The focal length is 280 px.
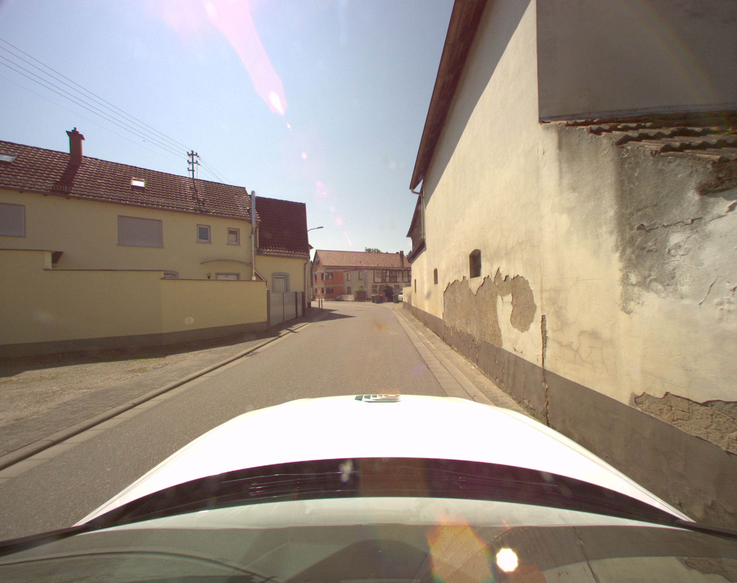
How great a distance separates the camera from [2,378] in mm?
5639

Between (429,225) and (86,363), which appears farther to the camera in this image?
(429,225)

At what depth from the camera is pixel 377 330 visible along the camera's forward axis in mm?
10565

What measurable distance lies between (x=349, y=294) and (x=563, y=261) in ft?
154

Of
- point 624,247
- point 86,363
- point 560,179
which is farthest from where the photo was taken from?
point 86,363

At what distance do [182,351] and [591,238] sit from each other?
31.0 feet

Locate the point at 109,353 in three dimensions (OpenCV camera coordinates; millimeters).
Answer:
(-7357, 1735, 7666)

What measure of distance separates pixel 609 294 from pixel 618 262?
0.24m

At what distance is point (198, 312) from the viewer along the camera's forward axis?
9507 millimetres

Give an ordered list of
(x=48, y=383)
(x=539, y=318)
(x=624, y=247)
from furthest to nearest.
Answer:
(x=48, y=383), (x=539, y=318), (x=624, y=247)

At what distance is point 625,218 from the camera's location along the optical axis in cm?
188

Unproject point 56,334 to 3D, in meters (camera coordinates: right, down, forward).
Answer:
(-8.79, 1.21, 7.64)

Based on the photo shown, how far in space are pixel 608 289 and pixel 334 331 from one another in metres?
9.42

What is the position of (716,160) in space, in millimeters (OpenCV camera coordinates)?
(1815, -674, 1462)

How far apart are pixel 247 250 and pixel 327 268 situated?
38850 mm

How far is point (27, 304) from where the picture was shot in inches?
291

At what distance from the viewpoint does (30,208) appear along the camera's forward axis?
11.3m

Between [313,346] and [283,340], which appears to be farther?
[283,340]

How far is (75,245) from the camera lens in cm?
1209

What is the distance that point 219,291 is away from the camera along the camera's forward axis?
10097mm

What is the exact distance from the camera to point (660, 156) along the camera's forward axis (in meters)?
1.65

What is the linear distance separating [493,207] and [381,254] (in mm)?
61068

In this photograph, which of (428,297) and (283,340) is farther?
(428,297)
